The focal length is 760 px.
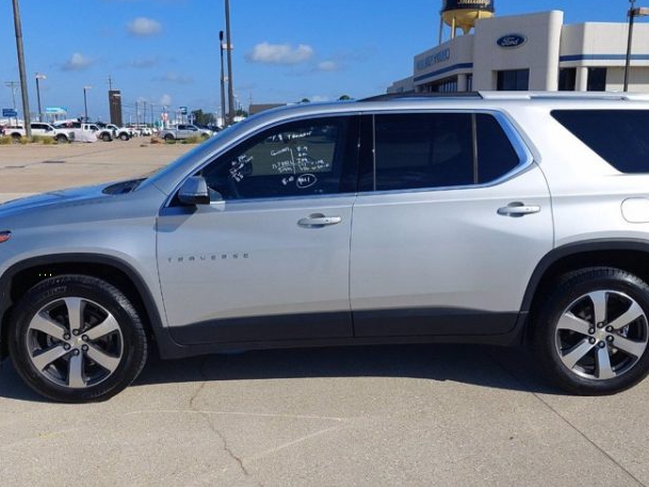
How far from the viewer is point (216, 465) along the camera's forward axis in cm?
372

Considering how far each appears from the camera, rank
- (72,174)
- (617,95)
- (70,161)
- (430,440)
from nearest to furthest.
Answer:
1. (430,440)
2. (617,95)
3. (72,174)
4. (70,161)

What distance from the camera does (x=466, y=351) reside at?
5452 millimetres

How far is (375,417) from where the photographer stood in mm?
4264

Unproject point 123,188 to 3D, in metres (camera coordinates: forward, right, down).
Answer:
(4.81, -1.27, -0.35)

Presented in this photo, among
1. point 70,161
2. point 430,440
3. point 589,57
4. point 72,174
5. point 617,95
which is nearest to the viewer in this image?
point 430,440

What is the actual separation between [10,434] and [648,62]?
55.7 metres

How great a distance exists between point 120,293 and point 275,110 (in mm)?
1438

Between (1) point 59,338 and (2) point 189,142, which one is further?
(2) point 189,142

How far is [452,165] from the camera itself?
4.52 meters

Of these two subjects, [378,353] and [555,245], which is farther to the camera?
[378,353]

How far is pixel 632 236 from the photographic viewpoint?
14.5 ft

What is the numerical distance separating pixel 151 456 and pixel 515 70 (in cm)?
5507

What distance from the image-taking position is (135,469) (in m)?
3.69

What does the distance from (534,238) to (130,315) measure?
94.5 inches

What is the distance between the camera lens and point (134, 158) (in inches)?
1293

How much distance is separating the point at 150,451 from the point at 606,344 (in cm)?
271

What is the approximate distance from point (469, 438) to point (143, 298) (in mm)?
2011

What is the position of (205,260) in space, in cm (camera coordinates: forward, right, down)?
(435, -68, 10)

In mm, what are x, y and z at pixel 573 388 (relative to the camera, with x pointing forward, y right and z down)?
(4526, 1515, 881)

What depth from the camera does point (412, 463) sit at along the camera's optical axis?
371cm

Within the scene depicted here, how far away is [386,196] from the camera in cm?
440

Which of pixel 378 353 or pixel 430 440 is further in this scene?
pixel 378 353
